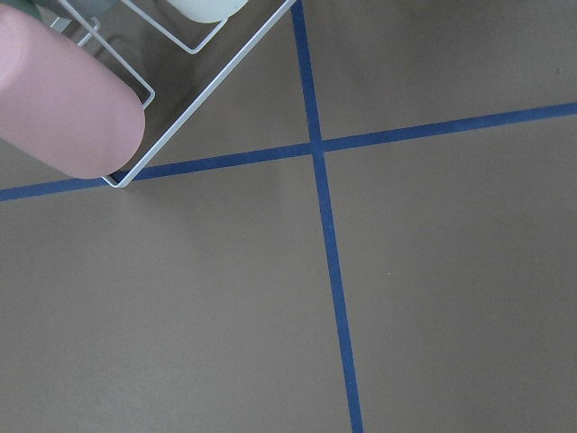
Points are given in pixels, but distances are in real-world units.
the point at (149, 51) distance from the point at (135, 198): 0.124 m
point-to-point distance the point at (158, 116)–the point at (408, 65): 0.215 m
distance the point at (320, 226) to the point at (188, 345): 0.156 m
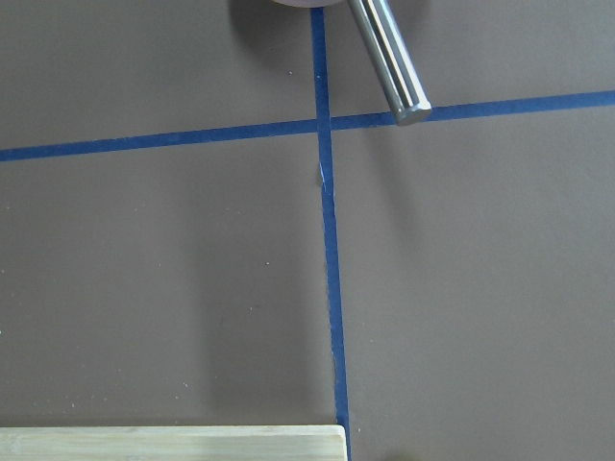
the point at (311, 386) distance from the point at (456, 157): 0.211 m
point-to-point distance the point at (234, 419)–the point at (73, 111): 0.287 m
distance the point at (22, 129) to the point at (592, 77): 0.448 m
